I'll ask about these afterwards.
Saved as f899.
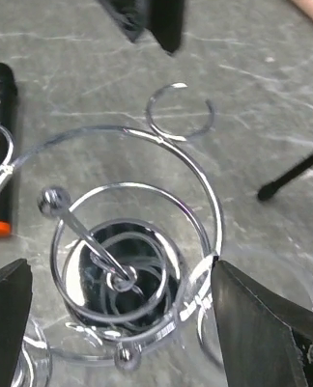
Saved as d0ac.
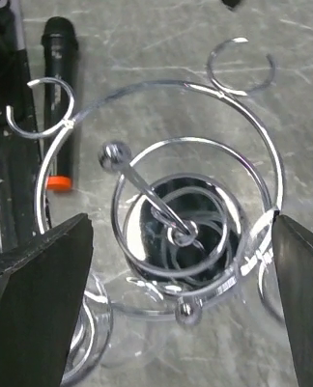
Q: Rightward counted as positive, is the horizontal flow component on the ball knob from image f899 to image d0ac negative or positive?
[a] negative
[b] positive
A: [b]
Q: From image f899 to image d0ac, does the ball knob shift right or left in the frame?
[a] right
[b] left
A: [a]
